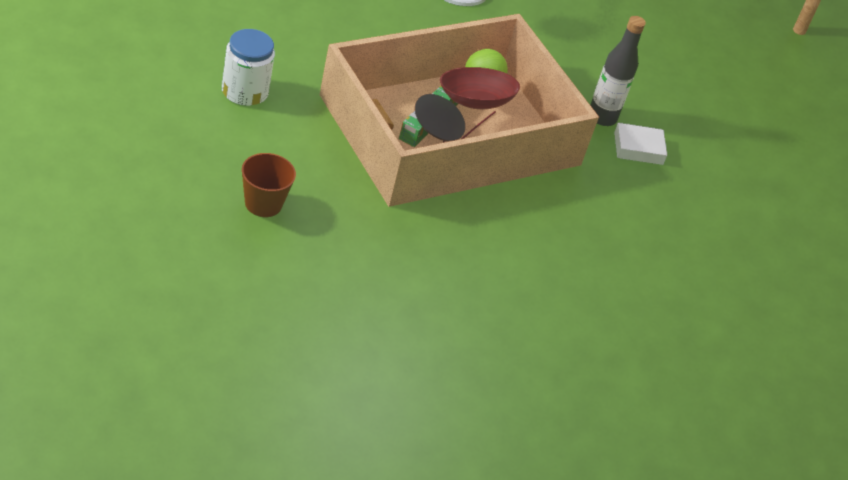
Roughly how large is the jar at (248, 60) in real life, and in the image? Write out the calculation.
True size ~ 13.4 cm
Opposite edges: (243, 104), (253, 29)
Size in the image = sqrt((253 - 243)**2 + (104 - 29)**2) = 76 px
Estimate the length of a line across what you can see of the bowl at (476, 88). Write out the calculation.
True size ~ 13.9 cm
Opposite edges: (442, 88), (519, 88)
Size in the image = 519 - 442 = 77 px
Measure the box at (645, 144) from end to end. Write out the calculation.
True size ~ 9.7 cm
Opposite edges: (615, 140), (665, 147)
Size in the image = sqrt((665 - 615)**2 + (147 - 140)**2) = 50 px
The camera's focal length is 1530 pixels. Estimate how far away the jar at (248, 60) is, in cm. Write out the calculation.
Distance = focal length * true size / size in the image = 1530 * 13.4 / 76 = 269.8 cm
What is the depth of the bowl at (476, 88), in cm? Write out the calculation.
Distance = focal length * true size / size in the image = 1530 * 13.9 / 77 = 276.2 cm
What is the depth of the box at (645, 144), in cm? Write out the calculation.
Distance = focal length * true size / size in the image = 1530 * 9.7 / 50 = 296.8 cm
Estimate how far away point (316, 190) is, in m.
2.639
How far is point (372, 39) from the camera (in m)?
2.764
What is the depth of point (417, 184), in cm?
263.7
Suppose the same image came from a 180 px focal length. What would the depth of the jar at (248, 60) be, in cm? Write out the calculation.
Distance = focal length * true size / size in the image = 180 * 13.4 / 76 = 31.7 cm
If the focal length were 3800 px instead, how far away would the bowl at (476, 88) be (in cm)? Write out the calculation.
Distance = focal length * true size / size in the image = 3800 * 13.9 / 77 = 686.0 cm
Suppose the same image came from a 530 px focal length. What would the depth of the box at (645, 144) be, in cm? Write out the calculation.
Distance = focal length * true size / size in the image = 530 * 9.7 / 50 = 102.8 cm
